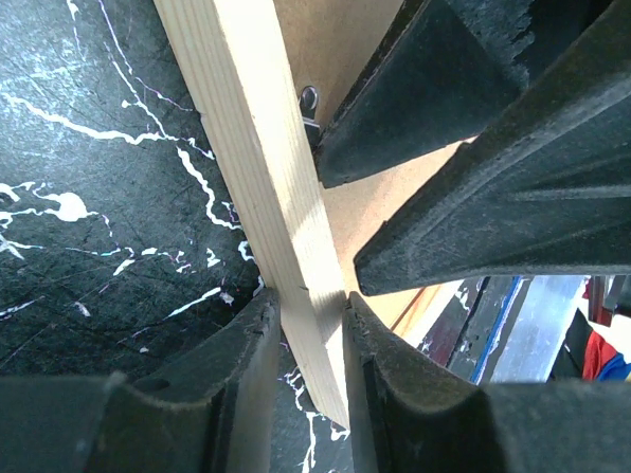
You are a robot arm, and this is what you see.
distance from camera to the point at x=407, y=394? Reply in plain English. Around 6.8 centimeters.
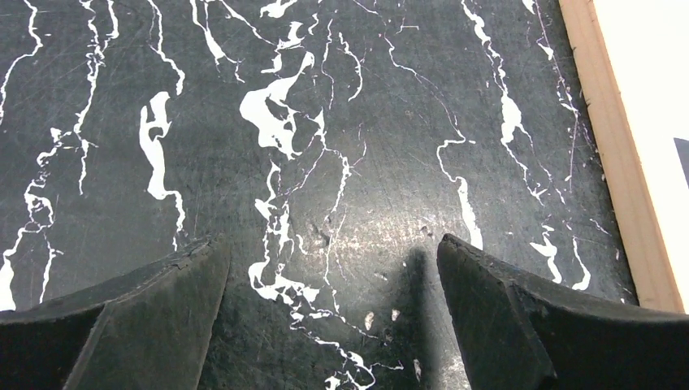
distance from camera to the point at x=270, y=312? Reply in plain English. Around 14.7 centimeters.
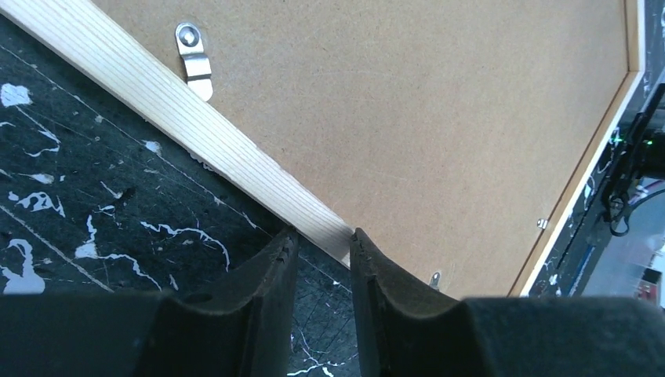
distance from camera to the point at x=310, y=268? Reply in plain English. Around 16.7 centimeters.
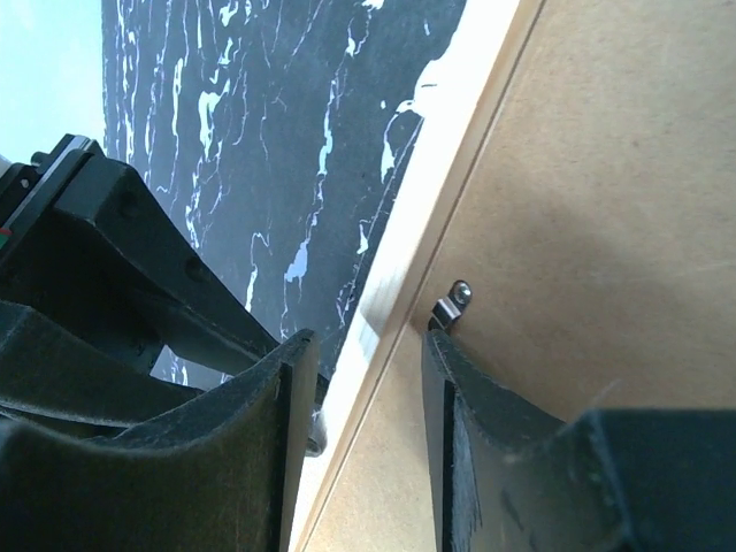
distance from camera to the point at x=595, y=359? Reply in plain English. Around 11.0 centimeters.
